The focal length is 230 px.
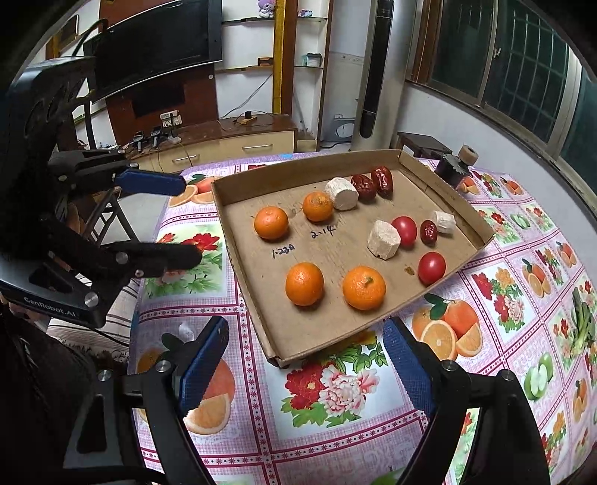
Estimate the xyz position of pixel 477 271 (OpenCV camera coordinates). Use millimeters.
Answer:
(219, 19, 230)

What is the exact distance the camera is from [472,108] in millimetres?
983

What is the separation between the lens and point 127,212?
1.296 m

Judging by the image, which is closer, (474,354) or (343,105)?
(474,354)

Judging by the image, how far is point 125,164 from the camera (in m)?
0.123

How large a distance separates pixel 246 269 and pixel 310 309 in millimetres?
69

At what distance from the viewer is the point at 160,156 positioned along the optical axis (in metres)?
1.376

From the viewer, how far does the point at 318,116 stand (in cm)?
175.7

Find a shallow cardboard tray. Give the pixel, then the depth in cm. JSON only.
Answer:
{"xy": [299, 172], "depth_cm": 28.1}

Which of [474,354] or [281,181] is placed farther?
[281,181]

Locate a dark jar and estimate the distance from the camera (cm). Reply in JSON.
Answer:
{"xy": [453, 168], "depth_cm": 29.7}

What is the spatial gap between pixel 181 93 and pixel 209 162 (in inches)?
29.13

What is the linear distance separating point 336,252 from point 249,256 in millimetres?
85

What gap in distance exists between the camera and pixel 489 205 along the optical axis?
0.340 m

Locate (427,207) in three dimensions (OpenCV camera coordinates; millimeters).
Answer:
(176, -70, 290)

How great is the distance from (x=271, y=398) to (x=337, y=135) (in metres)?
2.354

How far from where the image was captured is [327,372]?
0.158m

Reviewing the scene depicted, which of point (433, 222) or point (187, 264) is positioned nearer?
point (187, 264)

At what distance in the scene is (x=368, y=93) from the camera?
1437mm
